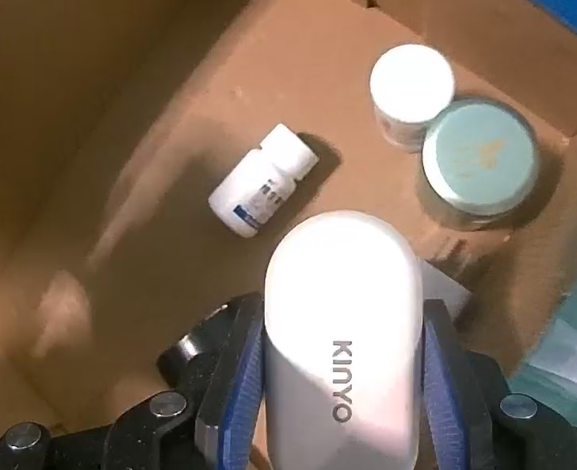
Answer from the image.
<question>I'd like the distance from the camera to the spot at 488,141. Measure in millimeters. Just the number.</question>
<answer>156</answer>
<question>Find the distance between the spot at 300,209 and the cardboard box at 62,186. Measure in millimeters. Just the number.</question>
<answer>142</answer>
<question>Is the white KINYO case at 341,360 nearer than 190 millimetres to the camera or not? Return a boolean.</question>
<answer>True</answer>
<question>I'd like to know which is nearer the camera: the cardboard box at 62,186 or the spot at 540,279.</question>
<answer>spot at 540,279</answer>
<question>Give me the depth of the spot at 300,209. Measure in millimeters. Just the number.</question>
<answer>233</answer>
